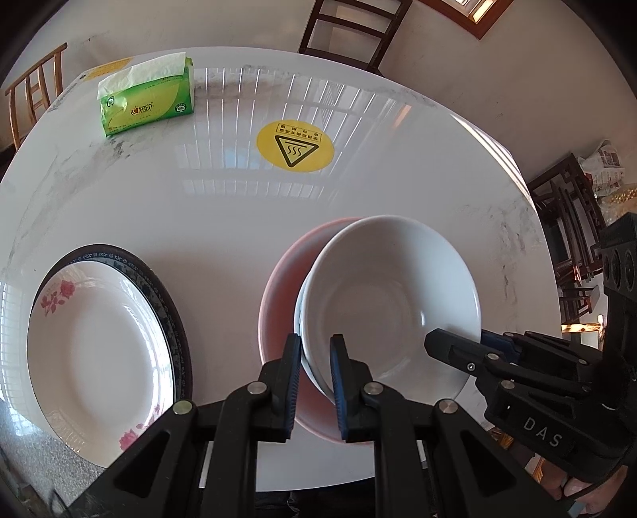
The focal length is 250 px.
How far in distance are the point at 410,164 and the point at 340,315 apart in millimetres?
283

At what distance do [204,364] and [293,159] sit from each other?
0.771 feet

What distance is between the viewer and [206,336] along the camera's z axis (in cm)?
18.7

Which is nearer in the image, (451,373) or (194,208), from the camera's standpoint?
(451,373)

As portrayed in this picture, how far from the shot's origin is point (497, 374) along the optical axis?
8.2 centimetres

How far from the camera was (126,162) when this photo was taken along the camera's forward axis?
205 mm

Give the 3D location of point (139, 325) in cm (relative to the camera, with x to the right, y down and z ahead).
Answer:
(-13.3, 3.8, 14.9)

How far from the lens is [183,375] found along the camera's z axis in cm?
14.3

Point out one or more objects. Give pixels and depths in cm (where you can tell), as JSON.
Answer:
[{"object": "dark wooden chair", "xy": [350, 31]}, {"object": "lighter chair", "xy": [31, 95]}, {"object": "round white marble table", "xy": [167, 222], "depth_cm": 20.3}]

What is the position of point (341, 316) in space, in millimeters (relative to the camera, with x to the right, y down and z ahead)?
(18, 27, 157)

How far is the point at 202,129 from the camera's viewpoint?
24.3 cm

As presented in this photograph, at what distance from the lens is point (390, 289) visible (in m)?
0.17

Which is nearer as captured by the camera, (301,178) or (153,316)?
(153,316)

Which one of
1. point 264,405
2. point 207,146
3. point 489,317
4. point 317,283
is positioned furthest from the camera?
point 489,317

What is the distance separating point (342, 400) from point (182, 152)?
0.950ft

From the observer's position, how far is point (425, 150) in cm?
34.8

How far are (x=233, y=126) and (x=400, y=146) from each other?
24.9cm

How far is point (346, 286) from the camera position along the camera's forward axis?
0.513 feet
